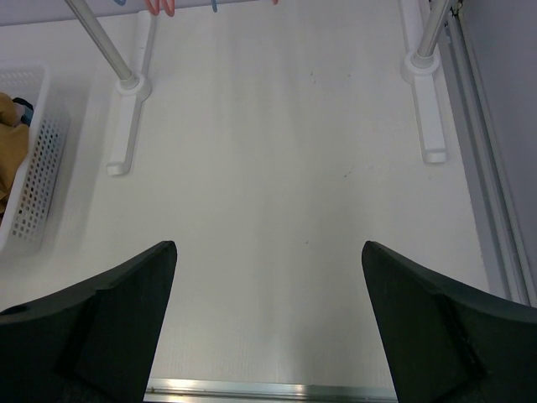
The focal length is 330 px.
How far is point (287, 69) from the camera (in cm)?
60.1
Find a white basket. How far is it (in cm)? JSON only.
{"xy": [27, 80], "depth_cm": 56.1}
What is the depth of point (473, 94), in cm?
57.2
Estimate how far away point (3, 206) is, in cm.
46.8
